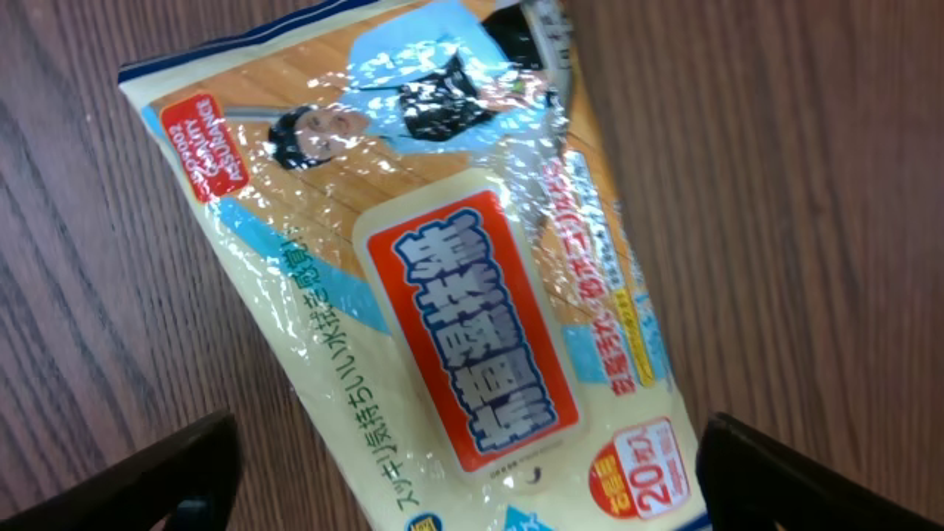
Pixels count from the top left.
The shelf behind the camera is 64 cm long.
Distance between end-effector fingertips and the glossy wipes pack at pixel (x=441, y=309)? Measure in inches. Reply in plain English.
Looks like 2.3 inches.
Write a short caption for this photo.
A shiny plastic packet with Japanese text lies on a dark wood-grain surface between two gripper fingers.
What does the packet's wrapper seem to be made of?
Thin, shiny plastic film
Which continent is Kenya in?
Kenya is in Africa.
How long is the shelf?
64 cm
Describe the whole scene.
A glossy, mostly cream packet with a red label and a picture of a person lies at an angle on a brown wood-grain surface. Two dark, blurry gripper fingers reach in from the lower left and lower right. Nothing else is on the visible part of the surface.
